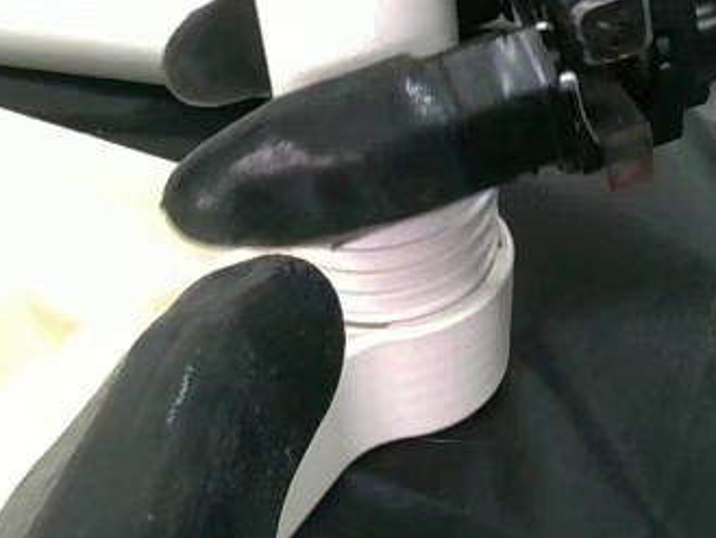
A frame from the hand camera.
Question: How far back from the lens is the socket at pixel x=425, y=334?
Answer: About 18.7 cm

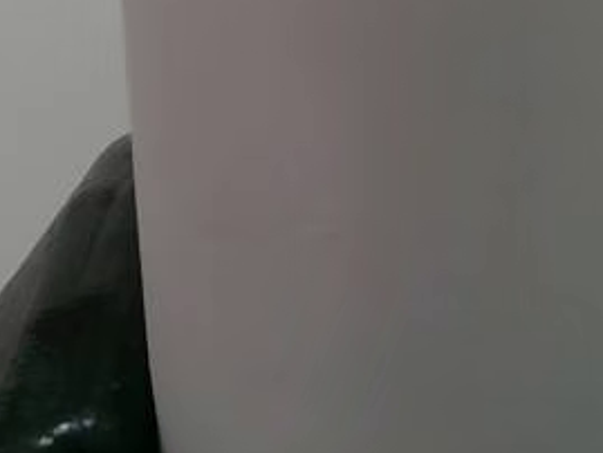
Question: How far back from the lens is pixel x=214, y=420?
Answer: About 6.0 cm

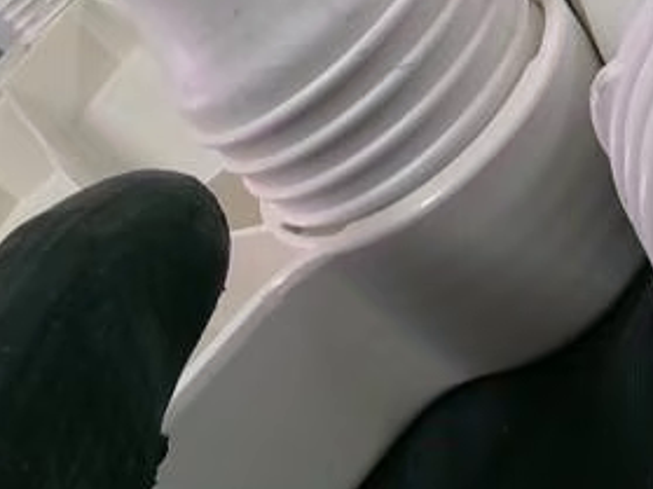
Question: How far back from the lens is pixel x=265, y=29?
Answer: About 11.8 cm

